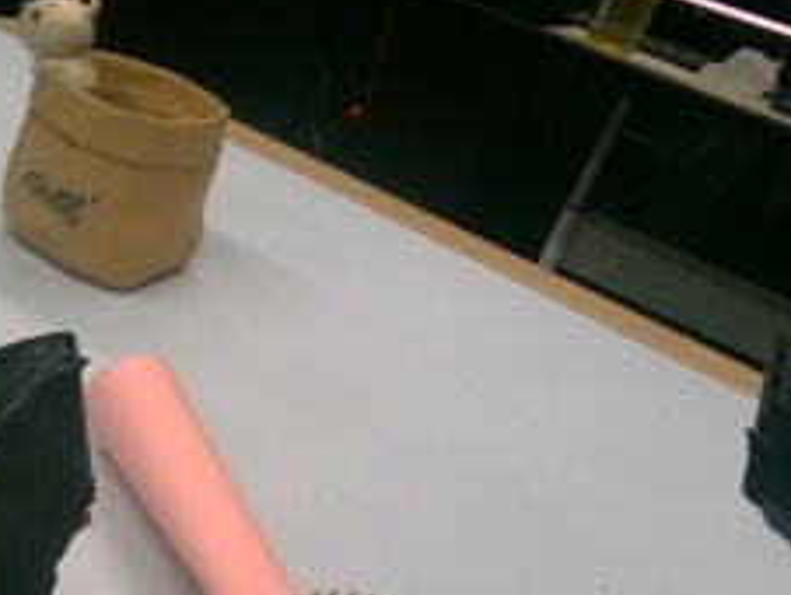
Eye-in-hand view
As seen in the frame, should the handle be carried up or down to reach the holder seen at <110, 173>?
up
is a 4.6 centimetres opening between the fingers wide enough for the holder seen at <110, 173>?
no
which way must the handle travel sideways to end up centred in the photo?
right
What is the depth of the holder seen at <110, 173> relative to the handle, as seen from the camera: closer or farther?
farther
